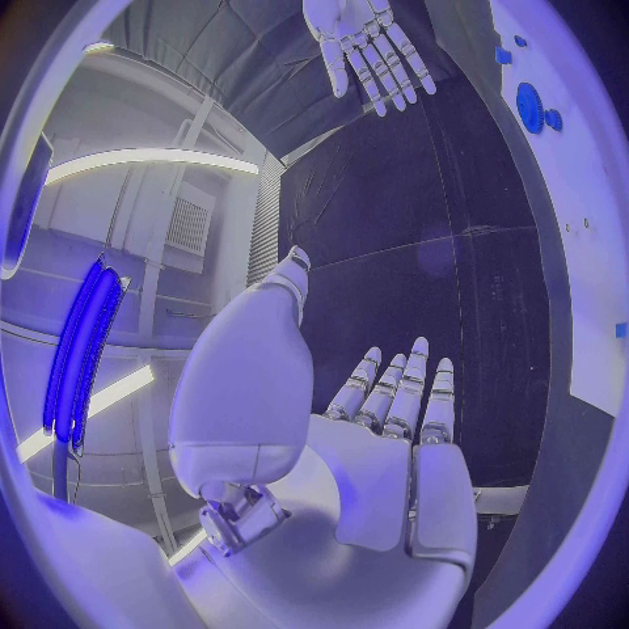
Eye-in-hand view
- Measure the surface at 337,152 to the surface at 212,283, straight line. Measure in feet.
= 5.6
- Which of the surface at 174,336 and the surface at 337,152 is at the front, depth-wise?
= surface at 337,152
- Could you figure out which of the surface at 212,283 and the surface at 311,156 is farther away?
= surface at 212,283
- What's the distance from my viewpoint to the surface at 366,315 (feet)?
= 2.4
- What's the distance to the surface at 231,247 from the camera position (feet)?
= 5.9
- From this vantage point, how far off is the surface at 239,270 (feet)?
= 5.5
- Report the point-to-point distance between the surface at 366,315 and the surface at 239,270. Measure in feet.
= 4.6
